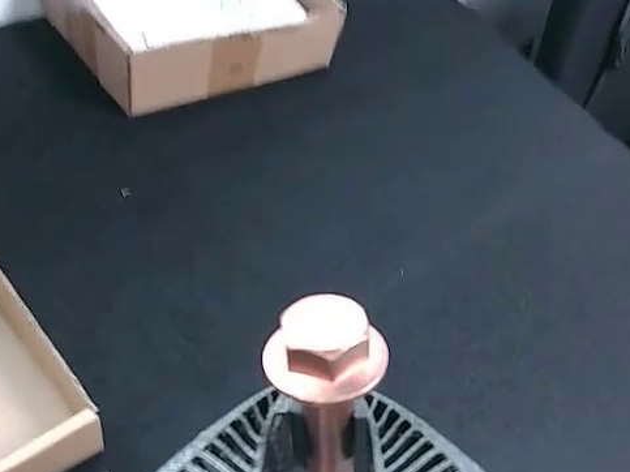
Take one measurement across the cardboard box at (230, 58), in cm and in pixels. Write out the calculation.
Physical size ≈ 19.3 cm
Edges: (81, 58), (330, 58)
Apparent size = 330 - 81 = 249 px
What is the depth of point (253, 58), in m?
0.448
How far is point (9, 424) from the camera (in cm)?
27.8
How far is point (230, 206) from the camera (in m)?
0.384
